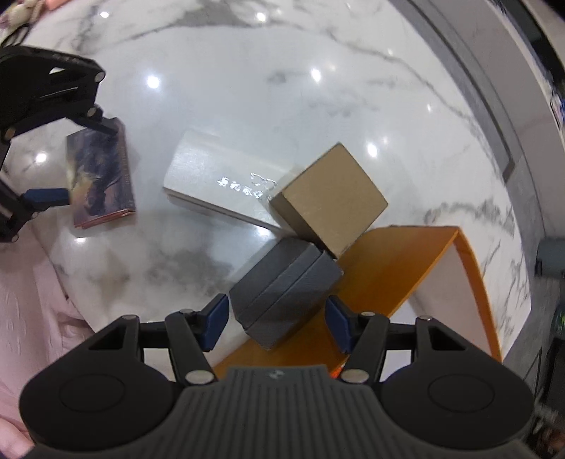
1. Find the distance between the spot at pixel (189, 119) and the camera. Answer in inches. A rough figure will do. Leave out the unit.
8
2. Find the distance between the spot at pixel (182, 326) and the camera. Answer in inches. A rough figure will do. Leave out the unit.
3
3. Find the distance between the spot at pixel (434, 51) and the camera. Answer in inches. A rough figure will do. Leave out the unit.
30
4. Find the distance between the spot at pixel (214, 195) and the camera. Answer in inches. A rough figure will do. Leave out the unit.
8
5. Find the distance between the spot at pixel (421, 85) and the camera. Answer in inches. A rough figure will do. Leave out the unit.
11
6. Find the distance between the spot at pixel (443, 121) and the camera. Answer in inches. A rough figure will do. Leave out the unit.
11
